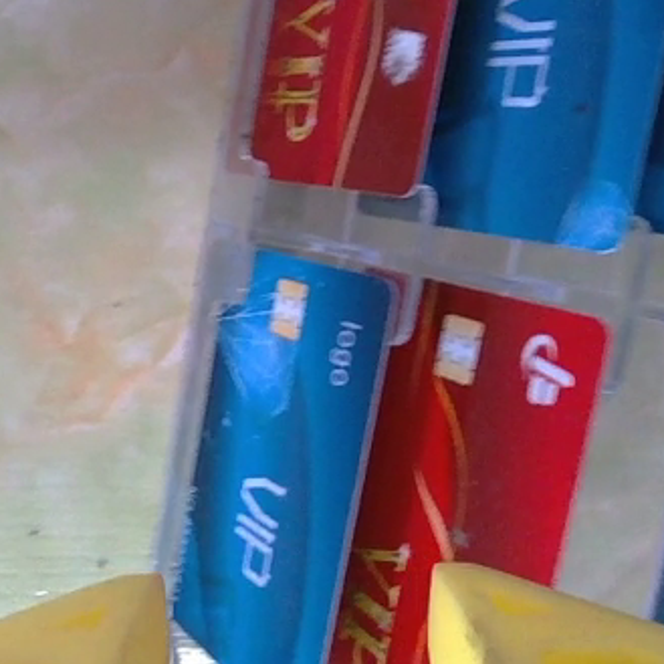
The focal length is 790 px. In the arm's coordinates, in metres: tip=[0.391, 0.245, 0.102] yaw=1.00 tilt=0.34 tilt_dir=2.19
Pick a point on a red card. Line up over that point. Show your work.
Red card: pixel (491, 388)
Spot straight below the gripper: (256, 456)
Offset right in the image ≈ 0.036 m
Offset up in the image ≈ 0.018 m
Image right, in the arm's axes = (cos(yaw), sin(yaw)) = (cos(1.00), sin(1.00)) = (0.540, 0.841)
Image up, in the arm's axes = (-sin(yaw), cos(yaw)) = (-0.841, 0.540)
Move = offset right × image right + offset up × image up = 0.036 × (0.540, 0.841) + 0.018 × (-0.841, 0.540) = (0.004, 0.040) m
Goal = tip + move = (0.391, 0.245) + (0.004, 0.040) = (0.395, 0.285) m
Length of the move = √(0.004² + 0.040²) = 0.040 m
Lined up already (within 0.02 m)? 0.040 ≥ 0.02, so no
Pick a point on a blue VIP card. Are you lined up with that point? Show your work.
Blue VIP card: pixel (303, 346)
Spot straight below the gripper: (256, 456)
Offset right in the image ≈ 0.010 m
Offset up in the image ≈ 0.022 m
Image right, in the arm's axes = (cos(yaw), sin(yaw)) = (cos(1.00), sin(1.00)) = (0.540, 0.841)
Image up, in the arm's axes = (-sin(yaw), cos(yaw)) = (-0.841, 0.540)
Move = offset right × image right + offset up × image up = 0.010 × (0.540, 0.841) + 0.022 × (-0.841, 0.540) = (-0.013, 0.020) m
Goal = tip + move = (0.391, 0.245) + (-0.013, 0.020) = (0.378, 0.265) m
Length of the move = √((-0.013)² + 0.020²) = 0.024 m
Lined up (within 0.02 m)? 0.024 ≥ 0.02, so no
